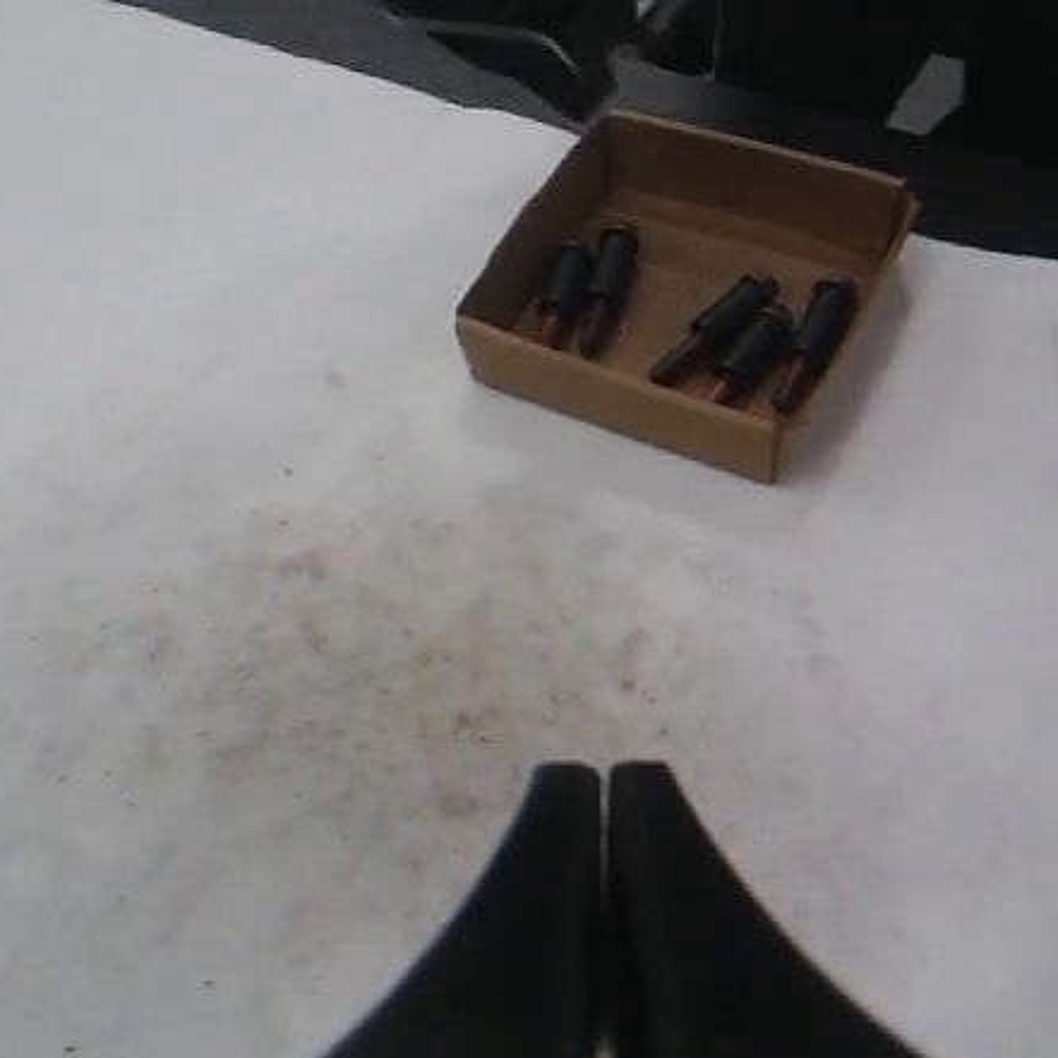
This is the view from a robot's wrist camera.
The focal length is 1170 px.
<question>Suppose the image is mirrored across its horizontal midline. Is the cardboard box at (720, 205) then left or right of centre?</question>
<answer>right</answer>
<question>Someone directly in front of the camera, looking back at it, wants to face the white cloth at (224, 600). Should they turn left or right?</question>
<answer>right</answer>
